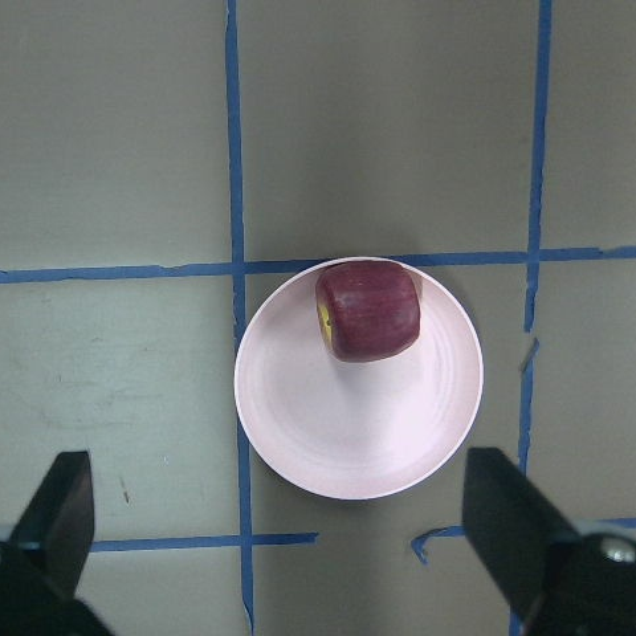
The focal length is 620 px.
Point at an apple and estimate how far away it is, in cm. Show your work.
Location: (367, 298)
Endpoints: (365, 262), (371, 361)
Span in pixels = sqrt((371 - 365)**2 + (361 - 262)**2) = 99 px
Physical span ~ 7.2 cm
Depth = focal length * physical span / span in pixels = 620 * 7.2 / 99 = 45.1 cm
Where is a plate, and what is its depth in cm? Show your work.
Location: (343, 429)
Endpoints: (235, 378), (482, 378)
Span in pixels = 482 - 235 = 247 px
Physical span ~ 19.8 cm
Depth = focal length * physical span / span in pixels = 620 * 19.8 / 247 = 49.7 cm
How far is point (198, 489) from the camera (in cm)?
53.6
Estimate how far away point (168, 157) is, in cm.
48.9
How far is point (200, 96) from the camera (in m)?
0.481
